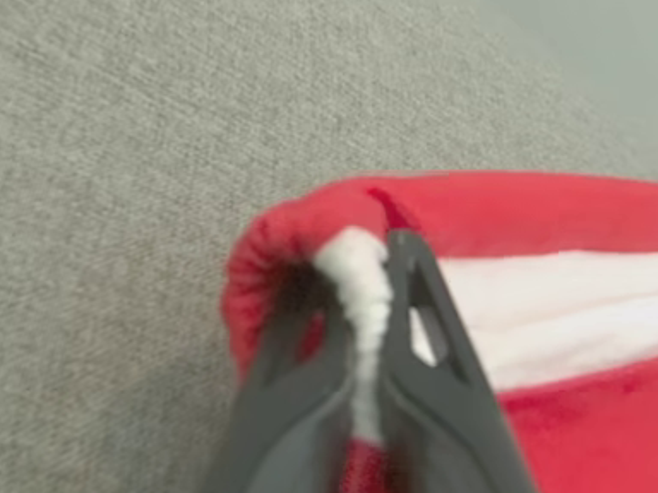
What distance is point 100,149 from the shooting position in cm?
14.2

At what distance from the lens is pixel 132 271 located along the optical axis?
0.134 meters

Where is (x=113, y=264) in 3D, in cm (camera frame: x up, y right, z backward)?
(-0.3, -3.4, -13.3)

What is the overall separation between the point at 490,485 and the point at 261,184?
0.102 metres

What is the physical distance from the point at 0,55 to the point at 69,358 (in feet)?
0.180

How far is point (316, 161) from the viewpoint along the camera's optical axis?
17.7 cm

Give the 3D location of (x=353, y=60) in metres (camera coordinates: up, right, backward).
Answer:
(0.047, 0.007, -0.209)

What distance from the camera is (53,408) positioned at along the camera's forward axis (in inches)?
4.54

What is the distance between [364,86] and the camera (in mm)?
206

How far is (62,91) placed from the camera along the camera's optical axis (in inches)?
5.65

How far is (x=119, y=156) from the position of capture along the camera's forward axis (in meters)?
0.144

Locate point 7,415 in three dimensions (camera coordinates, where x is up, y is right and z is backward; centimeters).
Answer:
(-2.2, -4.2, -11.1)

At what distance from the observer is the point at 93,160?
5.51 inches

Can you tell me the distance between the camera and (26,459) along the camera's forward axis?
11.0 cm
